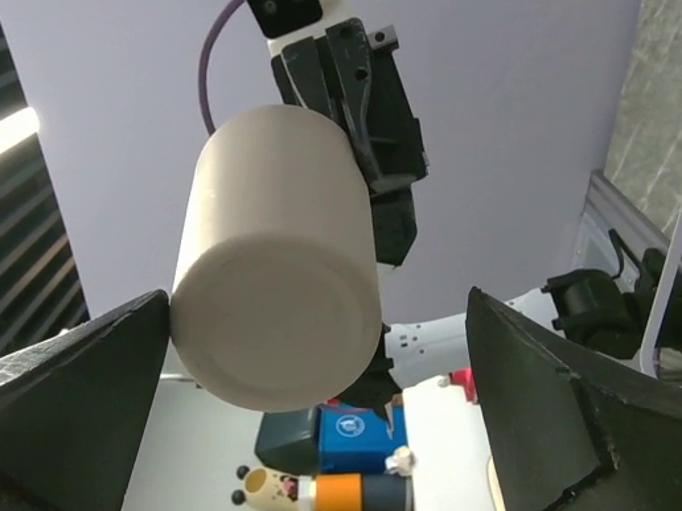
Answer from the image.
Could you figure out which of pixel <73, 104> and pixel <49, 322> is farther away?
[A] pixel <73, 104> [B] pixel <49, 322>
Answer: [B]
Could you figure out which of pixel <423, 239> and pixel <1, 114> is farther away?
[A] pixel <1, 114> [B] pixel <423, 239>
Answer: [A]
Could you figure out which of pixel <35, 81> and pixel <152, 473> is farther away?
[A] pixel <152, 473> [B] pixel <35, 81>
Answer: [A]
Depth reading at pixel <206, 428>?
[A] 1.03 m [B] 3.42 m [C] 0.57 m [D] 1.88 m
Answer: [B]
